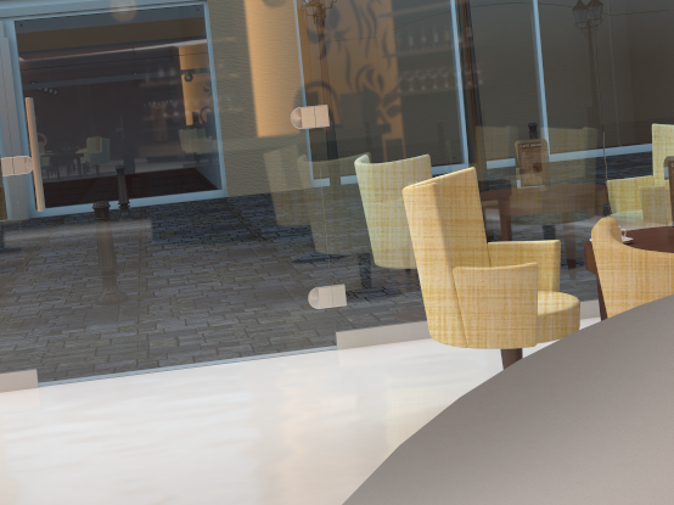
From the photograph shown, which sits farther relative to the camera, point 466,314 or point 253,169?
point 253,169

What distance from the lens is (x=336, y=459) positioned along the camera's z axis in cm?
424

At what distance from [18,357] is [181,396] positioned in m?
1.03

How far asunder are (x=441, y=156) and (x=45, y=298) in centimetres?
230

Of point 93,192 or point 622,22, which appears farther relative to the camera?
point 622,22

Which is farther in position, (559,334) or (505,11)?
(505,11)

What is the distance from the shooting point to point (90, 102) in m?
5.66

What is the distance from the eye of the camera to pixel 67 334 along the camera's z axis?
5.79 m

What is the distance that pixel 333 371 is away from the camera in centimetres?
558

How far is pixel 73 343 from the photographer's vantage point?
5.80 m

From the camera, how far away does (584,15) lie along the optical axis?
20.0 ft

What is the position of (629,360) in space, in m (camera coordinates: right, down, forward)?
(0.28, 0.10, 1.05)

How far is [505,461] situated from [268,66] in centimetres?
516

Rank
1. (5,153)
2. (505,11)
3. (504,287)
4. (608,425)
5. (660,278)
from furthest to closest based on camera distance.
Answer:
(505,11) → (5,153) → (504,287) → (660,278) → (608,425)

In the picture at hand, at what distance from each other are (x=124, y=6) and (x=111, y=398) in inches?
80.8

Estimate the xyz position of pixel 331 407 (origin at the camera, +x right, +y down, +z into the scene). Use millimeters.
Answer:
(-27, 697, 4955)

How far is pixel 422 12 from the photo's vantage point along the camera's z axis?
19.4 ft

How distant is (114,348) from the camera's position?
5.84 m

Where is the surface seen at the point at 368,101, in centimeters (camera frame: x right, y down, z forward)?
(17, -83, 593)

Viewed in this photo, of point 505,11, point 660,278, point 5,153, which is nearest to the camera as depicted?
point 660,278

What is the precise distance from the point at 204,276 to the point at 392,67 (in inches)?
60.8

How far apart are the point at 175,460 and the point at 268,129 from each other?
2119 mm

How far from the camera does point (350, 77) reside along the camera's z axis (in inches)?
232
